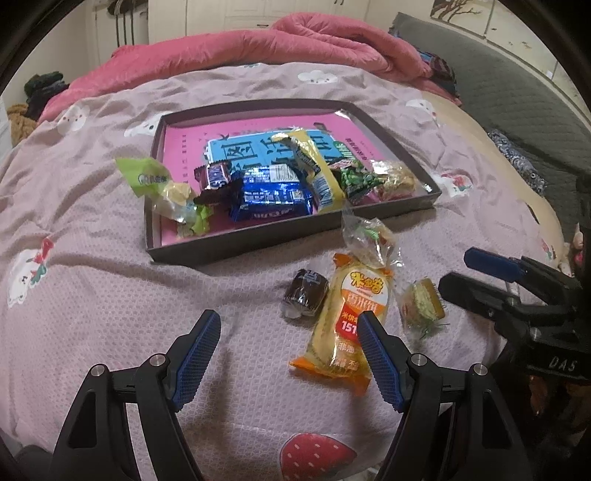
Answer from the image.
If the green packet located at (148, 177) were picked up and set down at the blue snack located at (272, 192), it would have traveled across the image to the right.
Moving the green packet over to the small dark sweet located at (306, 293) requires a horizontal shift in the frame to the right.
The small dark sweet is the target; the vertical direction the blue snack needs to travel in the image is down.
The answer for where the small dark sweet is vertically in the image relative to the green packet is down.
